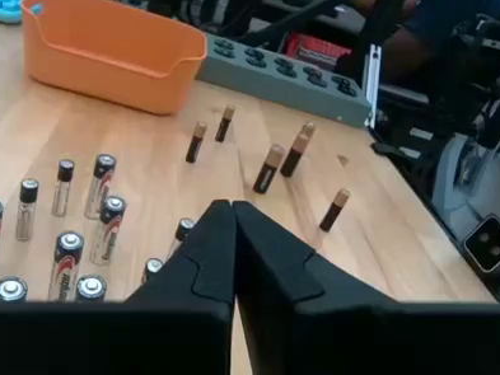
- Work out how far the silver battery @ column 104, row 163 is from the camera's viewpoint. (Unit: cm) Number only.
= 28.7
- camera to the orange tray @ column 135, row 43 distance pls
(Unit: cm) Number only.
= 55.0
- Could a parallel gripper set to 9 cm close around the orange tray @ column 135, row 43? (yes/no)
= No
